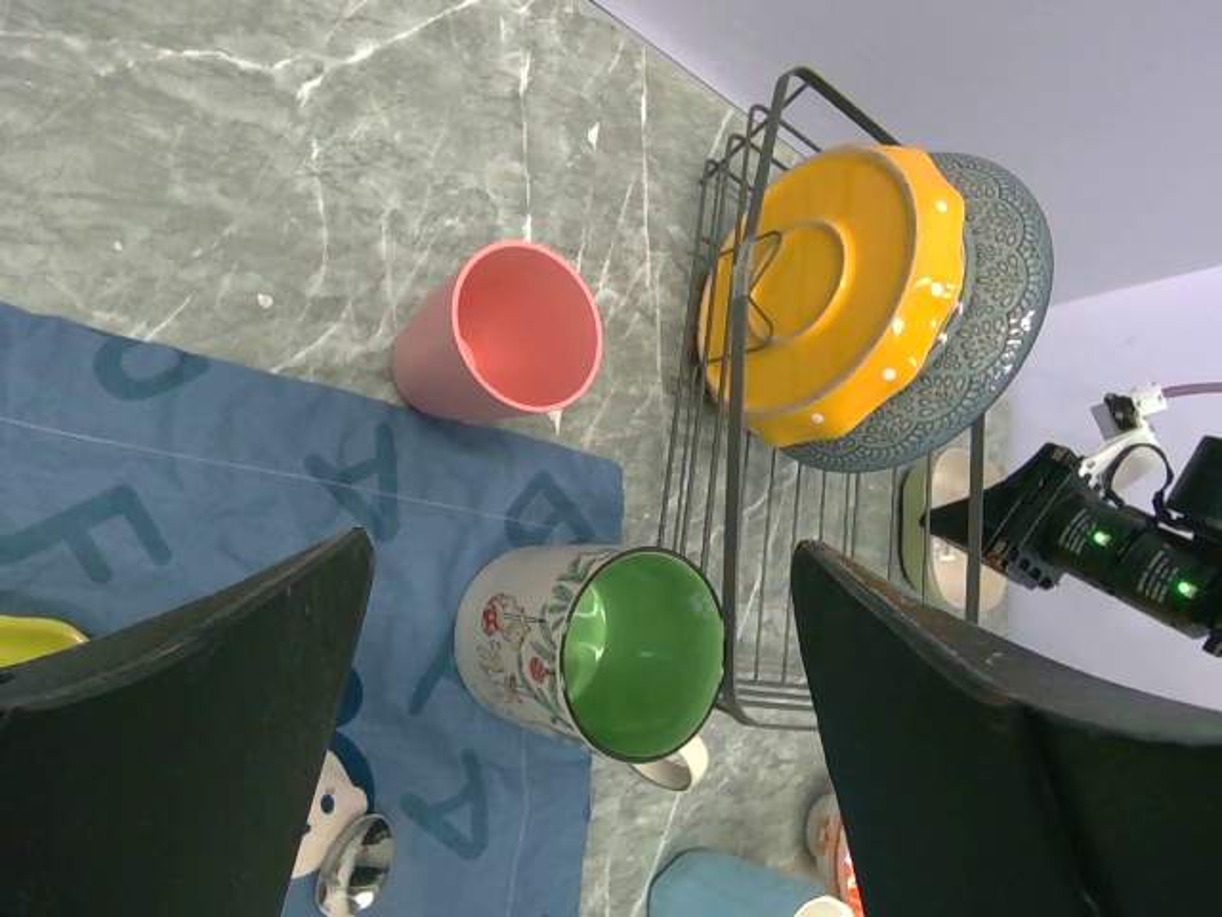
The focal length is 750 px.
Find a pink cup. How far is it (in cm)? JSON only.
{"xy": [503, 342], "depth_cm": 40.4}
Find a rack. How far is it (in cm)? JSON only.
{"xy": [760, 488], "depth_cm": 57.8}
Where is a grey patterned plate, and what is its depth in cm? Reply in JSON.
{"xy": [990, 342], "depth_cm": 40.6}
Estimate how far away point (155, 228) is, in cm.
34.3
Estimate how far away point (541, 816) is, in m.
0.430
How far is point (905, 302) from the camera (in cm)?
38.7
